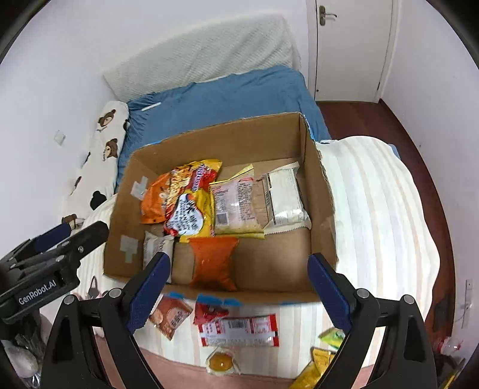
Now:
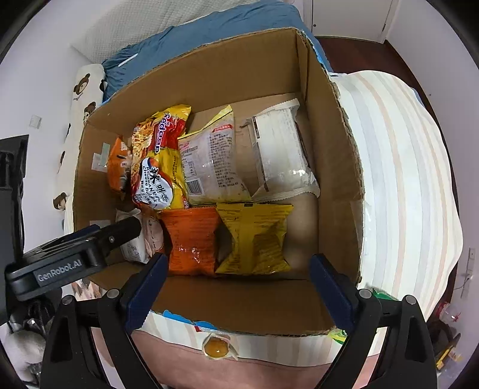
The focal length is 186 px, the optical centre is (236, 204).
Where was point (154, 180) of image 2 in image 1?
[189, 211]
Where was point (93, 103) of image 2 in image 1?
[115, 140]
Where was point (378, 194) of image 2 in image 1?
[355, 226]
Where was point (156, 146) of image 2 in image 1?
[194, 186]
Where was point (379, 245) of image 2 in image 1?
[359, 263]
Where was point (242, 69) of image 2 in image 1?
[262, 139]
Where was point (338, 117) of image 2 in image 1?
[320, 171]
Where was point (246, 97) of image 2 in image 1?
[262, 159]
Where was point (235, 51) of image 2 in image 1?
[260, 126]
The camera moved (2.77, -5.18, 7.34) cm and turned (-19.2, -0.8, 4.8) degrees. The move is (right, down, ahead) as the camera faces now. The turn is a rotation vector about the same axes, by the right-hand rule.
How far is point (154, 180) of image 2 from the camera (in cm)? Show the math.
In image 1: (189, 211)
Lens distortion: too large to triangulate
Depth: about 21.6 cm
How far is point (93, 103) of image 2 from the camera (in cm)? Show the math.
In image 1: (115, 140)
Lens distortion: too large to triangulate
Depth: about 74.8 cm
